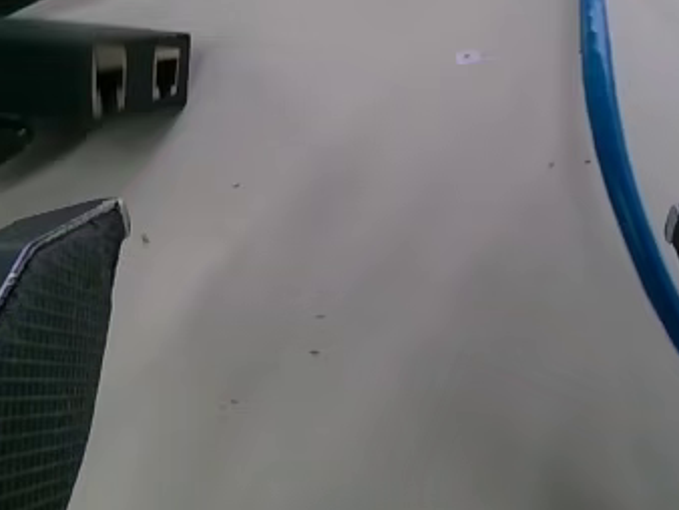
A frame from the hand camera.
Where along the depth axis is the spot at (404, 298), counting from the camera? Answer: roughly 6 in
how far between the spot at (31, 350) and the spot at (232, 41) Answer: roughly 6 in
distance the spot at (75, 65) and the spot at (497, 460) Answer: roughly 5 in
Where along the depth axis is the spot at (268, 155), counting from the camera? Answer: roughly 7 in
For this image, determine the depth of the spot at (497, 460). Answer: roughly 5 in
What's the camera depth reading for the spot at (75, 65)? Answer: roughly 7 in
